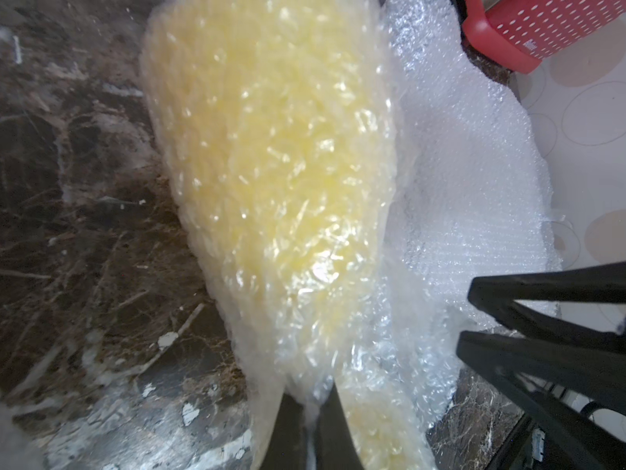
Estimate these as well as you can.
Query: Between point <529, 32> and point <221, 395>, what's closest to the camera?
a. point <529, 32> b. point <221, 395>
Result: b
Query: What's the depth of point <13, 309> in this frame?
a. 108 mm b. 203 mm c. 58 mm
Result: a
Query: Estimate how far from the lens point <185, 386> is.
a. 289 mm b. 141 mm
Result: b
Query: Depth of point <89, 368> from the viewer?
a. 58 mm b. 120 mm
Result: b
